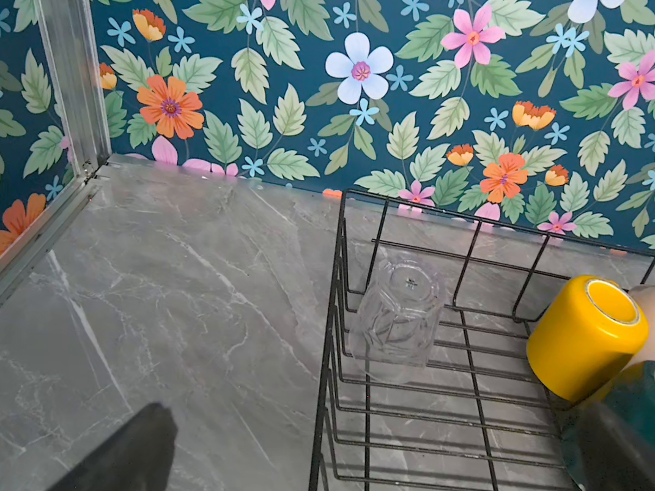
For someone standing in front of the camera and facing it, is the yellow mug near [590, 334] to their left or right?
left
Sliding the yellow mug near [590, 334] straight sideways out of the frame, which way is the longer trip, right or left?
left
